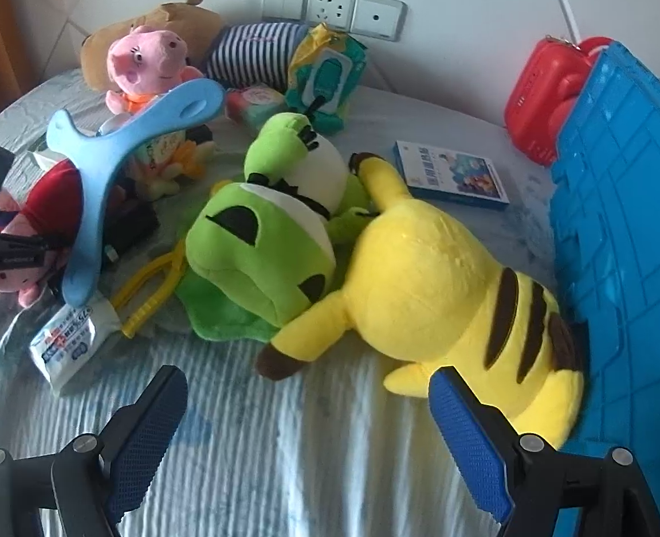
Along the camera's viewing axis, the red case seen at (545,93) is 17.6 inches out.
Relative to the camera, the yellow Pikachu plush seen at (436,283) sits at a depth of 10.1 inches.
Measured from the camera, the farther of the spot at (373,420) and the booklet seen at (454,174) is the booklet seen at (454,174).
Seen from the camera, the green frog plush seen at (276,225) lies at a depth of 10.4 inches.
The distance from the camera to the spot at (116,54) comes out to 11.8 inches.
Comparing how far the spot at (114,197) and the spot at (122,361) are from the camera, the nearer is the spot at (122,361).
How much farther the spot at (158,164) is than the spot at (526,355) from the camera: 4.6 inches.
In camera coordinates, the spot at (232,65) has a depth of 18.2 inches.
